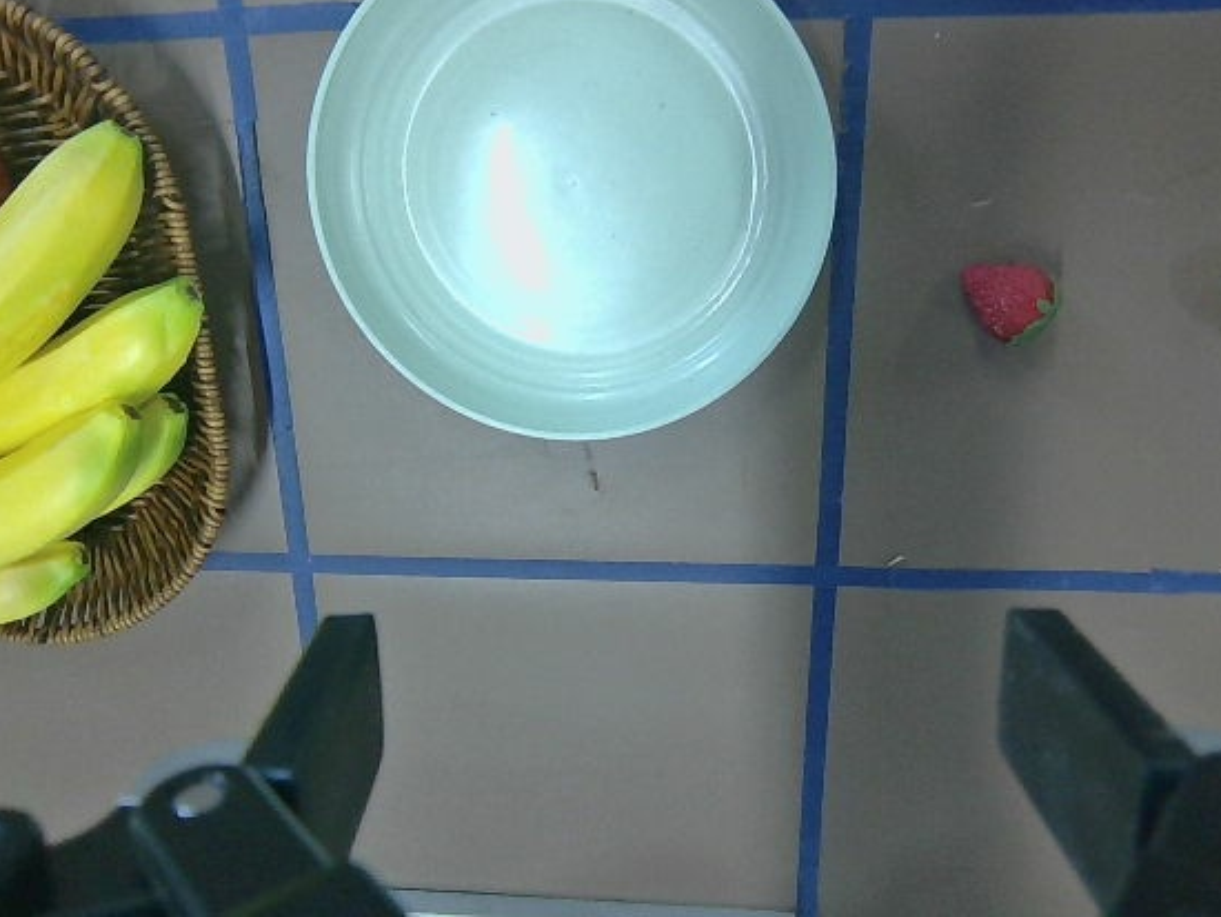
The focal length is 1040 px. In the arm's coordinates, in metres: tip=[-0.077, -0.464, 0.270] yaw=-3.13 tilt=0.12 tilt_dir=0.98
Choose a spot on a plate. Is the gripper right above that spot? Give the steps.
Plate: at (569, 140)
Spot straight below the gripper: (704, 275)
Error right in the image ≈ -0.052 m
Error up in the image ≈ 0.053 m
Image right, in the arm's axes = (cos(yaw), sin(yaw)) = (cos(-3.13), sin(-3.13)) = (-1.000, -0.012)
Image up, in the arm's axes = (-sin(yaw), cos(yaw)) = (0.012, -1.000)
Move = error right · image right + error up · image up = -0.052 · (-1.000, -0.012) + 0.053 · (0.012, -1.000) = (0.053, -0.052) m
New position = tip + move = (-0.077, -0.464) + (0.053, -0.052) = (-0.024, -0.516) m
Length of the move = √(0.053² + (-0.052)²) = 0.074 m
Lined up (within 0.02 m)? 0.074 ≥ 0.02, so no
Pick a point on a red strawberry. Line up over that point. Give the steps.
Red strawberry: at (1008, 296)
Spot straight below the gripper: (704, 275)
Error right in the image ≈ 0.113 m
Error up in the image ≈ -0.004 m
Image right, in the arm's axes = (cos(yaw), sin(yaw)) = (cos(-3.13), sin(-3.13)) = (-1.000, -0.012)
Image up, in the arm's axes = (-sin(yaw), cos(yaw)) = (0.012, -1.000)
Move = error right · image right + error up · image up = 0.113 · (-1.000, -0.012) + (-0.004) · (0.012, -1.000) = (-0.113, 0.003) m
New position = tip + move = (-0.077, -0.464) + (-0.113, 0.003) = (-0.190, -0.461) m
Length of the move = √((-0.113)² + 0.003²) = 0.113 m
Lined up before moving (within 0.02 m)? 0.113 ≥ 0.02, so no
